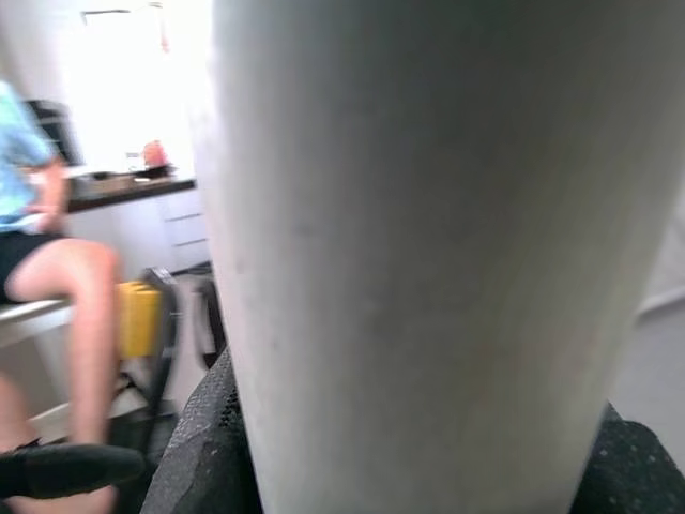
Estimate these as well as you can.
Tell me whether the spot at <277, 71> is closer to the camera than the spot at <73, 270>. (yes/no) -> Yes
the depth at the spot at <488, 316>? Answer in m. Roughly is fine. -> Approximately 0.05 meters
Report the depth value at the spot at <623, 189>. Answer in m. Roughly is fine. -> Approximately 0.05 meters
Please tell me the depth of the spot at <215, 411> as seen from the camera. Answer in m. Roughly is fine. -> Approximately 0.07 meters
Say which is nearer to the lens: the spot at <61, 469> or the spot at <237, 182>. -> The spot at <237, 182>
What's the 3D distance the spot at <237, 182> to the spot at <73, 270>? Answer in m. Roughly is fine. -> Approximately 1.02 meters
